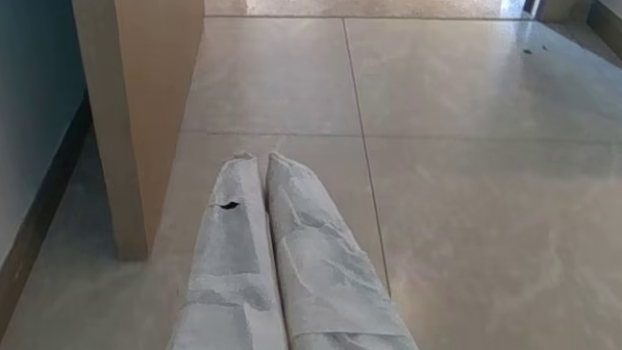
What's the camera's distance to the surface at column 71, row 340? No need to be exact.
3 feet

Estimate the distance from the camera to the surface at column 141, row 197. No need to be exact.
3 feet

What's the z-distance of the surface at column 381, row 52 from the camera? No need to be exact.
6 feet

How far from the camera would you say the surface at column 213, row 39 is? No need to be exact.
6 feet

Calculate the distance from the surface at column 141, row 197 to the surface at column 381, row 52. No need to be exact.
3 feet

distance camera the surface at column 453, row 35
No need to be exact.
6 feet

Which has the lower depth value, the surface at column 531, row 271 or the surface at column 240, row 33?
the surface at column 531, row 271

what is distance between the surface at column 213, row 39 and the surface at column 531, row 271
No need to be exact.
3 feet

